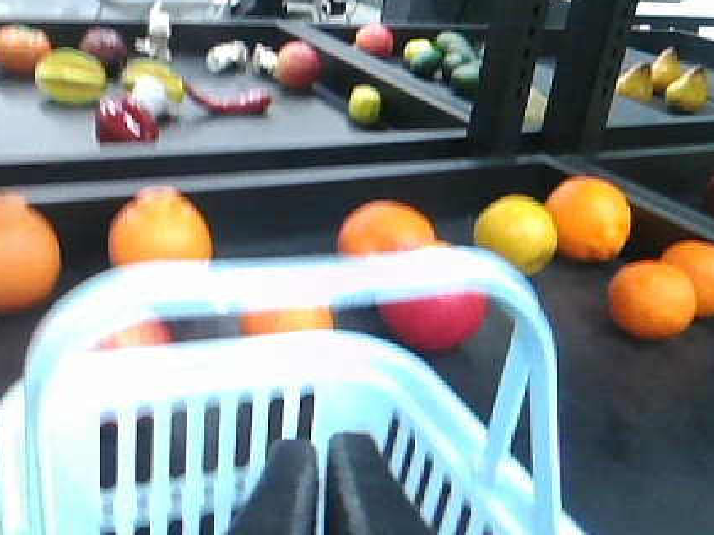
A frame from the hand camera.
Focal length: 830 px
is the surface at (107, 220) behind the surface at (301, 59) depth-wise
(Y/N) N
What is the Euclidean distance between the surface at (292, 95) and the surface at (213, 201)? 66.6cm
i need the depth for the surface at (292, 95) 146.3cm
